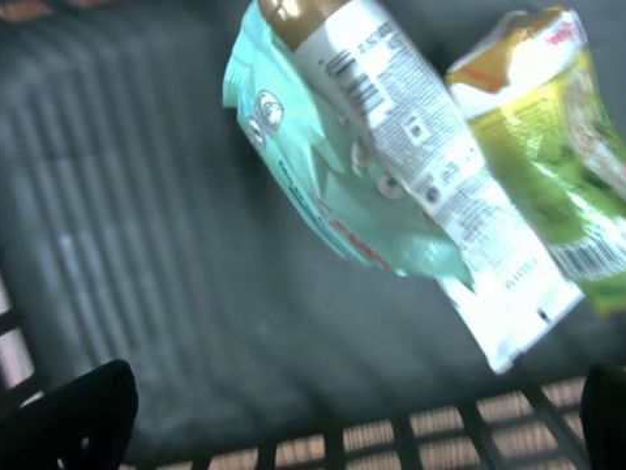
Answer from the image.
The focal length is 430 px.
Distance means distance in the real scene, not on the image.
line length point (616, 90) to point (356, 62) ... 0.140 meters
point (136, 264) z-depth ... 0.236 meters
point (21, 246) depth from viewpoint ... 0.236 meters
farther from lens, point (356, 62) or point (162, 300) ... Point (162, 300)
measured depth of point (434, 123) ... 0.179 meters
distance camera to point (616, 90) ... 0.203 meters
